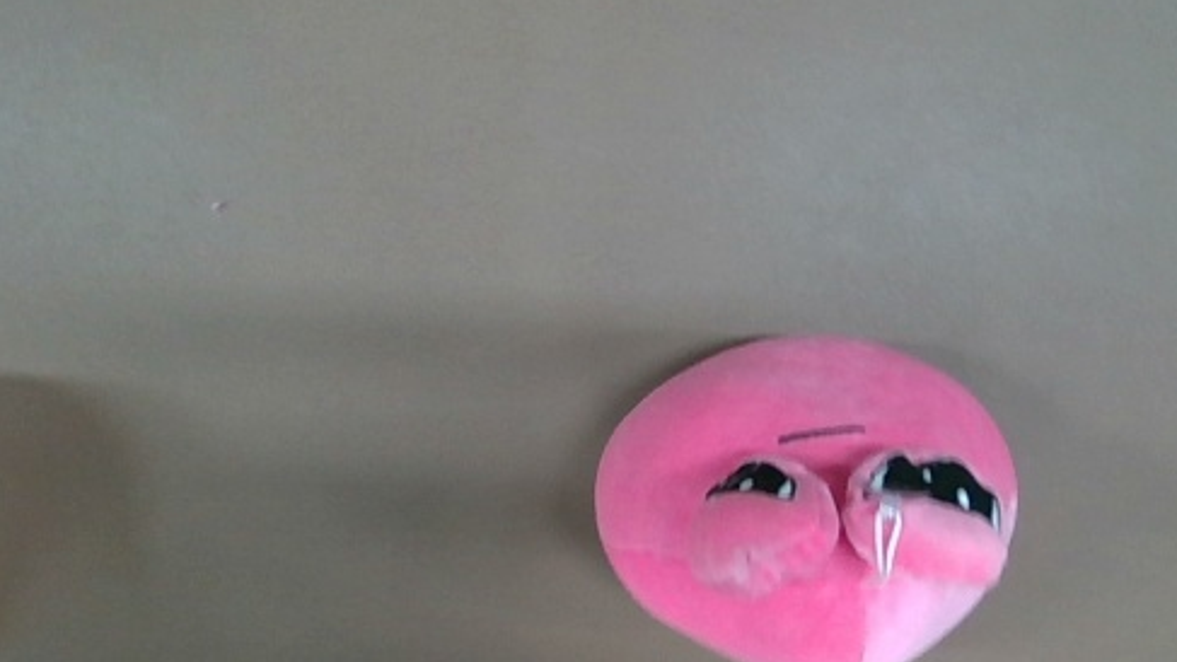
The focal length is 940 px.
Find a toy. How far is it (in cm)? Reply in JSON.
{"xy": [801, 518], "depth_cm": 29.9}
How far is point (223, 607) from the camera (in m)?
0.519
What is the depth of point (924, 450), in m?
0.347
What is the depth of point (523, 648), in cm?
51.6
